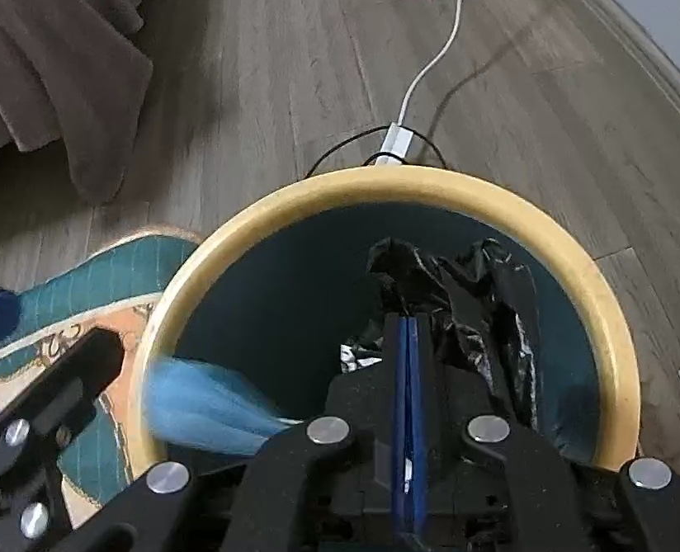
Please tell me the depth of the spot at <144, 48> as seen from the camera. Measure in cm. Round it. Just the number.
98
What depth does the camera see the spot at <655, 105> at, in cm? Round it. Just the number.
55
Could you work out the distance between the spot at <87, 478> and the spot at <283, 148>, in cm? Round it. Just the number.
54
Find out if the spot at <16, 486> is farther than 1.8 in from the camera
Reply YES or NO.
YES.
